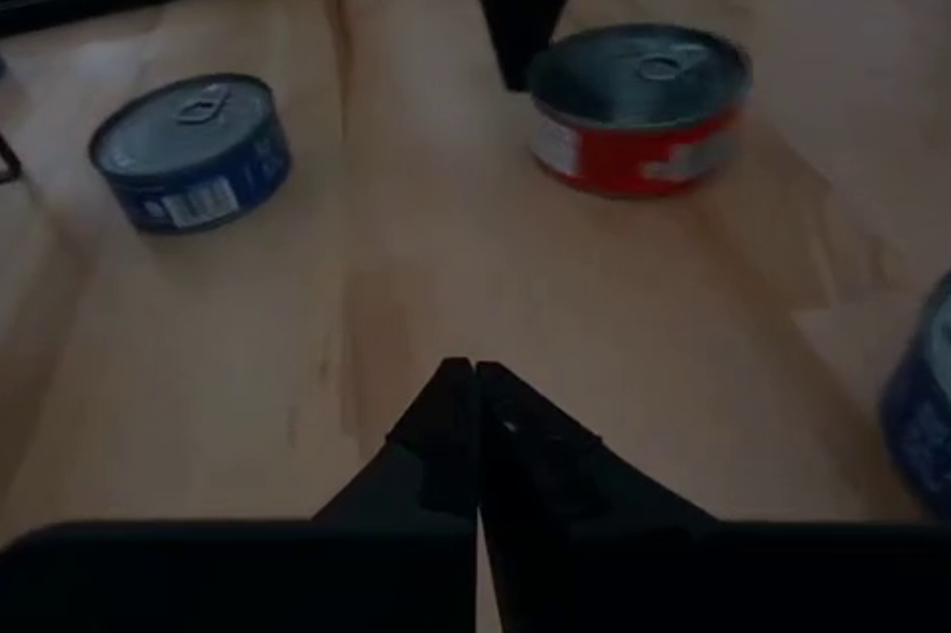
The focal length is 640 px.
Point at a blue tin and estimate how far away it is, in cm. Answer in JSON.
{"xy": [188, 150], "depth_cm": 27.1}
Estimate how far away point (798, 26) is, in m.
0.33
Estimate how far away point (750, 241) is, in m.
0.23
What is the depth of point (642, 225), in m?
0.24
